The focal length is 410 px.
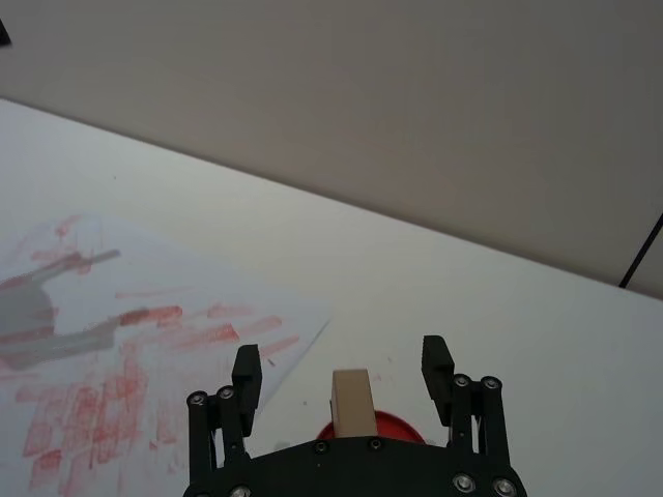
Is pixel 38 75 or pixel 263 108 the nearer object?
pixel 263 108

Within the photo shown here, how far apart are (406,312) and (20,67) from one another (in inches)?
25.94

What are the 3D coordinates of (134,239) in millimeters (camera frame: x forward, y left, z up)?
(368, 177, 8)

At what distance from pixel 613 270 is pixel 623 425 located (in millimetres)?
142

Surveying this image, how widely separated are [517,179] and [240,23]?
0.290m

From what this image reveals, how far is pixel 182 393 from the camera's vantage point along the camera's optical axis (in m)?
0.246

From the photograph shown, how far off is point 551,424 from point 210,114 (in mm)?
435

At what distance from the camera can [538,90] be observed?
295mm

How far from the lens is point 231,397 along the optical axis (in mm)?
146

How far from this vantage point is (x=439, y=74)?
322 mm

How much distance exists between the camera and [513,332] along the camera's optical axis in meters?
0.301

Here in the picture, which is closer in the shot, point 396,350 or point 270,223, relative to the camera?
point 396,350

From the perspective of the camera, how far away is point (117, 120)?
553mm

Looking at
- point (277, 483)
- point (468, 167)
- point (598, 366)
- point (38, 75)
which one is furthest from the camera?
point (38, 75)

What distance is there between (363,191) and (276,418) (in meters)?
0.251

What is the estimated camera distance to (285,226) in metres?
0.399

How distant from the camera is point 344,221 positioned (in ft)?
1.343

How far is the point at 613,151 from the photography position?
0.960ft

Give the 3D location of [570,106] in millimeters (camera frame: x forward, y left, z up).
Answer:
(290, -173, 103)

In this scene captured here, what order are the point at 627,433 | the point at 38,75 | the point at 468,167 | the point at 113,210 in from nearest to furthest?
the point at 627,433 < the point at 468,167 < the point at 113,210 < the point at 38,75

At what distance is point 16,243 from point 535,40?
447mm

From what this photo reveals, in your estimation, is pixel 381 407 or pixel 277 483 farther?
pixel 381 407

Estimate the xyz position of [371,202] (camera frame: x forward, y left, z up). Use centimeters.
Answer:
(42.4, -4.3, 4.8)
